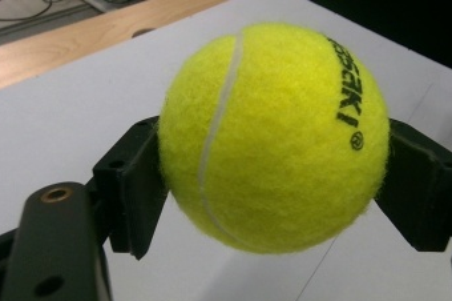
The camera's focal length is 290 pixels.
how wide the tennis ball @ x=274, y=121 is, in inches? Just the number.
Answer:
2.5
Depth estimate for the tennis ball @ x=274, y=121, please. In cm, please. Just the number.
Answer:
6.7
